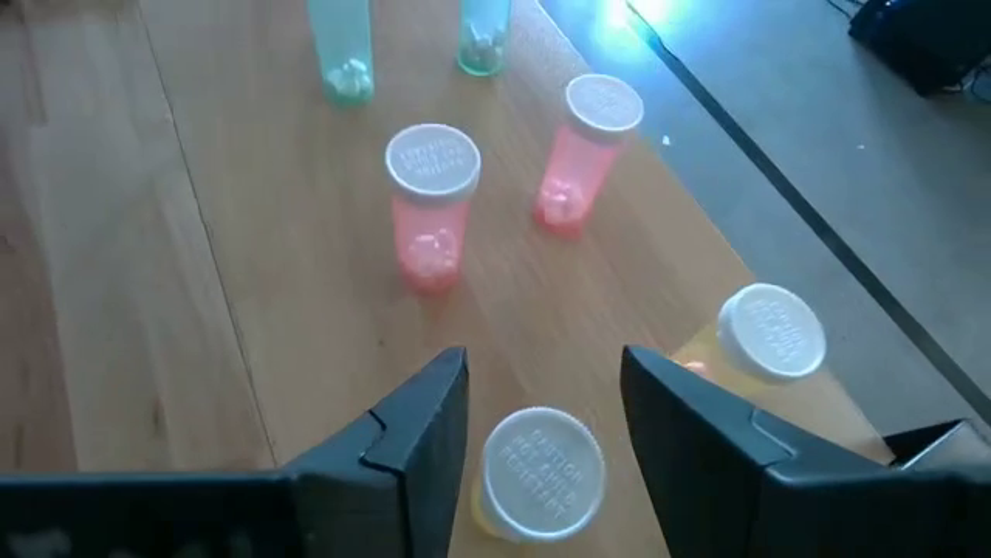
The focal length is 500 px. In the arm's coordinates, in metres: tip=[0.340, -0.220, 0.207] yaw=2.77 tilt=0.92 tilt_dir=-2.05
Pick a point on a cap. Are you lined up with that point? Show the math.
Cap: pixel (771, 338)
Going straight down, the gripper lands at: (507, 444)
Error right in the picture: about 0.059 m
Error up in the picture: about 0.013 m
Picture right, in the arm's axes = (cos(yaw), sin(yaw)) = (cos(2.77), sin(2.77)) = (-0.932, 0.363)
Picture up, in the arm's axes = (-sin(yaw), cos(yaw)) = (-0.363, -0.932)
Move = error right * picture right + error up * picture up = 0.059 * (-0.932, 0.363) + 0.013 * (-0.363, -0.932) = (-0.060, 0.009) m
Target = tip + move = (0.340, -0.220) + (-0.060, 0.009) = (0.280, -0.211) m
Distance to move = sqrt((-0.060)^2 + 0.009^2) = 0.061 m
Lined up (within 0.02 m)? 0.061 >= 0.02, so no
